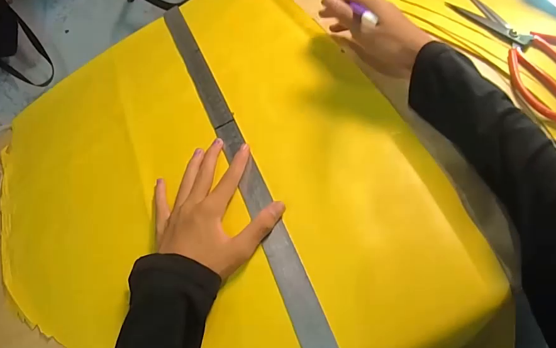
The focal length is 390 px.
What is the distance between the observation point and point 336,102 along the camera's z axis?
0.403 meters

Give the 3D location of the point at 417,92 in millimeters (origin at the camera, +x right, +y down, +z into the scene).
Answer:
(134, -80, 349)

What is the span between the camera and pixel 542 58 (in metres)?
0.354

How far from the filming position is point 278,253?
34.3 centimetres

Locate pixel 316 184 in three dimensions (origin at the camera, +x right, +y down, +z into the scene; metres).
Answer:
(0.037, 0.010, 0.368)

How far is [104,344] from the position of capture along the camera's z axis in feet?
1.121

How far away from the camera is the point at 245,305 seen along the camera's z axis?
12.89 inches

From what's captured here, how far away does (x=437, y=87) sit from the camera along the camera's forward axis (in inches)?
12.83

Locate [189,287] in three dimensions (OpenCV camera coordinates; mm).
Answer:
(-74, 95, 308)

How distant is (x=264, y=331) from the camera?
31.6 cm

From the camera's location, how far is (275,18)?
0.498 m

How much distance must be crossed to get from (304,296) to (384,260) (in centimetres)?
7.4

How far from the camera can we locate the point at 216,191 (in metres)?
0.371
